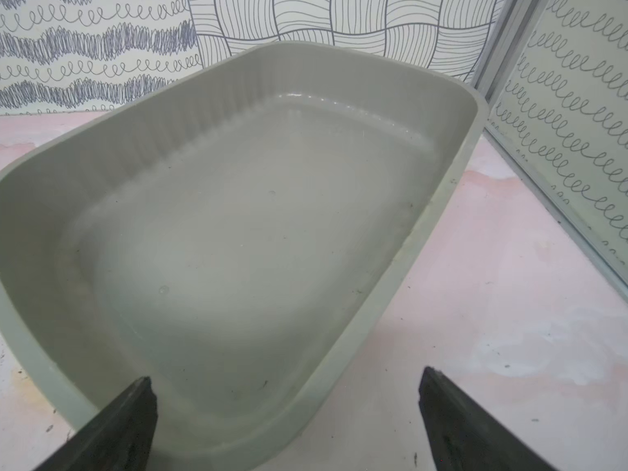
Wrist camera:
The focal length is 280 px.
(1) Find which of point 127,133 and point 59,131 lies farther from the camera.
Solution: point 59,131
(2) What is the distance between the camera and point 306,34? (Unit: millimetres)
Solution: 350
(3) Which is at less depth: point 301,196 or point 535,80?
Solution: point 301,196
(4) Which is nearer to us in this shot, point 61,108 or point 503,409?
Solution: point 503,409
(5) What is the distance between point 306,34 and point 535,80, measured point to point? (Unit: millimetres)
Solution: 283
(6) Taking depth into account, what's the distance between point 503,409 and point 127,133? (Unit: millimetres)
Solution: 327
